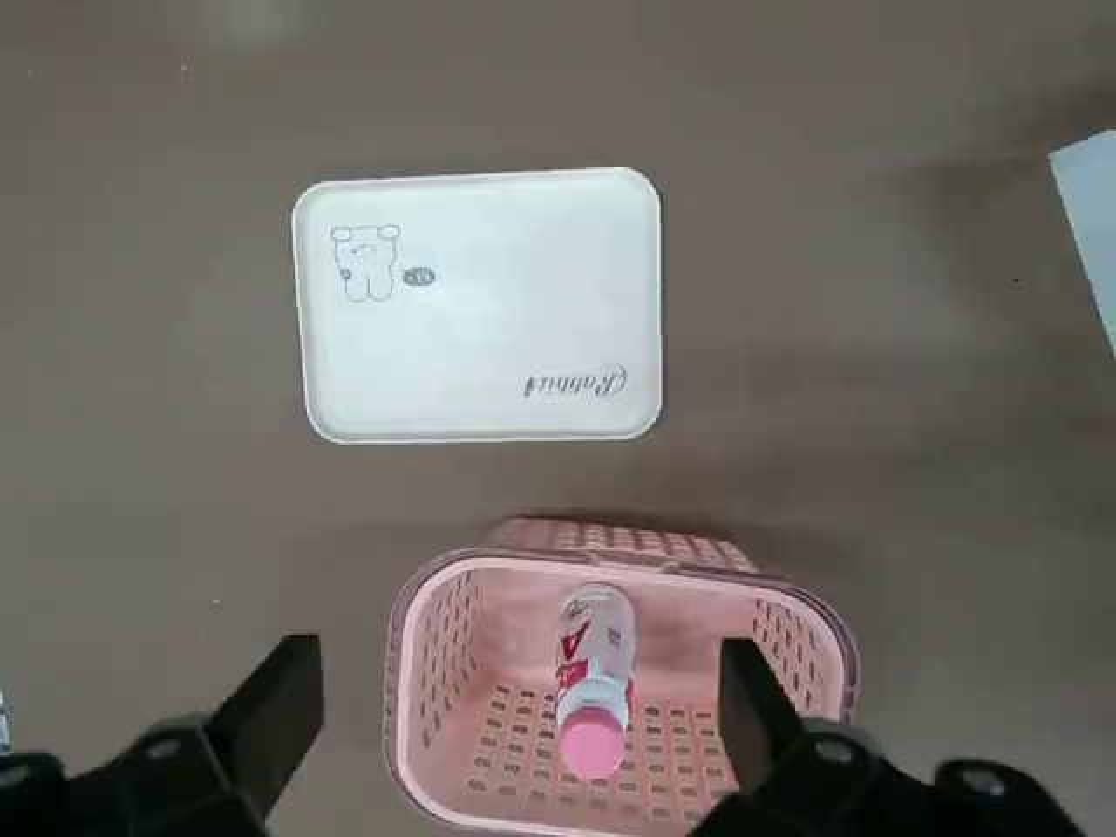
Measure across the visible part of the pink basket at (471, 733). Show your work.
True span ≈ 29.7 cm
Edge pixels: (388, 664), (852, 702)
Span in the image = √((852 - 388)² + (702 - 664)²) = 466 px
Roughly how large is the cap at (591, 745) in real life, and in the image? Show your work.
True span ≈ 4.1 cm
Edge pixels: (591, 707), (591, 778)
Span in the image = 778 - 707 = 71 px
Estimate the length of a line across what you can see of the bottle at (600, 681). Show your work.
True span ≈ 5.0 cm
Edge pixels: (557, 681), (632, 681)
Span in the image = 632 - 557 = 75 px
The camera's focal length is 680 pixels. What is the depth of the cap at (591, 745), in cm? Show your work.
Depth = focal length × true span / span in the image = 680 × 4.1 / 71 = 39.3 cm
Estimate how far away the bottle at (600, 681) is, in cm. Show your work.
Depth = focal length × true span / span in the image = 680 × 5.0 / 75 = 45.3 cm
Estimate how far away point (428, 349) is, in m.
0.585
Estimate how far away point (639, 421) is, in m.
0.579
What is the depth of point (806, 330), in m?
0.560
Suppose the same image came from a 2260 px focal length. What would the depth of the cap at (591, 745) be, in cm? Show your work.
Depth = focal length × true span / span in the image = 2260 × 4.1 / 71 = 130.5 cm
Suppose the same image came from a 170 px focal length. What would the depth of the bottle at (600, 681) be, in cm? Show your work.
Depth = focal length × true span / span in the image = 170 × 5.0 / 75 = 11.3 cm
